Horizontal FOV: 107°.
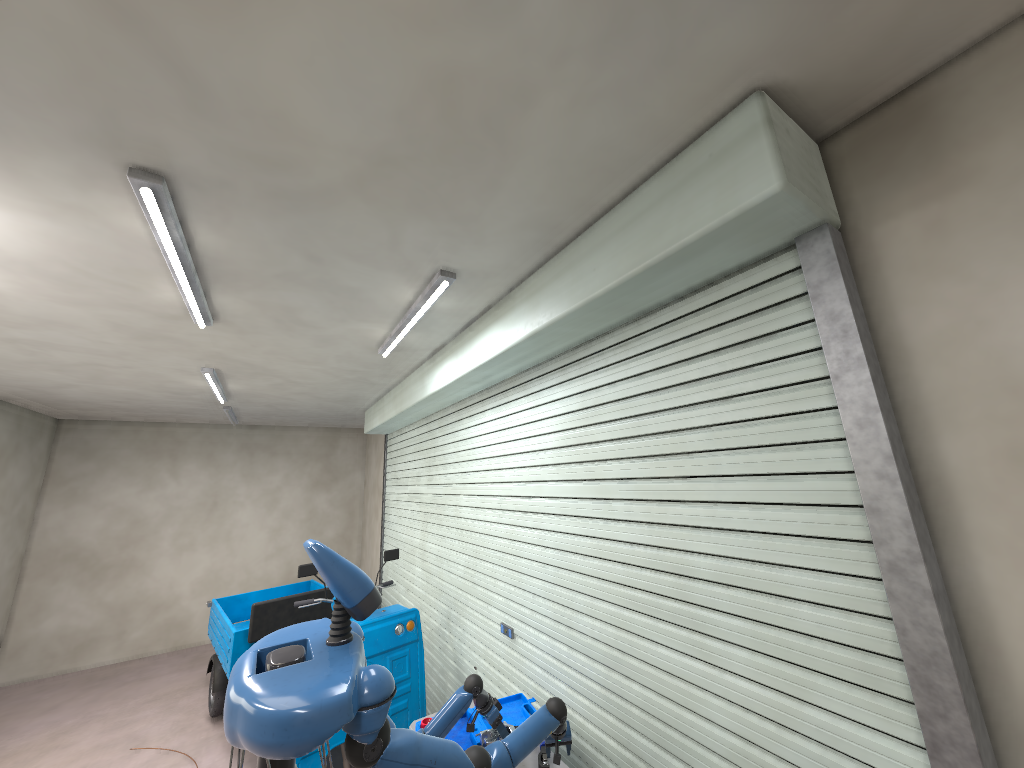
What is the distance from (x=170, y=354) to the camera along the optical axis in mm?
2602

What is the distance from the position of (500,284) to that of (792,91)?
1.22m

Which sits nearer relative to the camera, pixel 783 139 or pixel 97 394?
pixel 783 139

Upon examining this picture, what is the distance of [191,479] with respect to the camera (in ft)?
16.56

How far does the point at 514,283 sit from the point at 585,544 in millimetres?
1272

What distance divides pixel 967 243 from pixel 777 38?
25.02 inches

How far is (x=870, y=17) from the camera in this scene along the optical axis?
81.4cm

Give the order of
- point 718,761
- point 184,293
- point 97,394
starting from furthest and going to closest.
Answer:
point 97,394, point 184,293, point 718,761

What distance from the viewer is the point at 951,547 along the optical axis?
2.743 ft

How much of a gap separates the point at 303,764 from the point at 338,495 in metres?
4.24

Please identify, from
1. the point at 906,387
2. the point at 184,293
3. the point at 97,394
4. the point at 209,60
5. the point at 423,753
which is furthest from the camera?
the point at 97,394

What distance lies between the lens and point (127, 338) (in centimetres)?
230.6

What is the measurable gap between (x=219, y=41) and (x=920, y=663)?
200.0cm

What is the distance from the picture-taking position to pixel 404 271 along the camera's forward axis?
171.1cm

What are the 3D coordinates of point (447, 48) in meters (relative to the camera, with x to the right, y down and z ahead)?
(-0.144, -0.747, 0.837)

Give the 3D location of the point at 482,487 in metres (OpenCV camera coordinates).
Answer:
(-0.201, 0.707, 2.567)

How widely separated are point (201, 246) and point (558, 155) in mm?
1408

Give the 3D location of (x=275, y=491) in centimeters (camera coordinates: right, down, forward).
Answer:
(-346.3, 157.4, 550.6)

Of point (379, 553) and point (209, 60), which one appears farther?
point (379, 553)

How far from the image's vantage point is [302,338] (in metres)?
2.43

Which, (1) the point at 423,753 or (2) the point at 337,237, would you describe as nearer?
(1) the point at 423,753

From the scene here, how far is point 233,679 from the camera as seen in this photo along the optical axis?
1000mm

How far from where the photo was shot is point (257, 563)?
5210mm
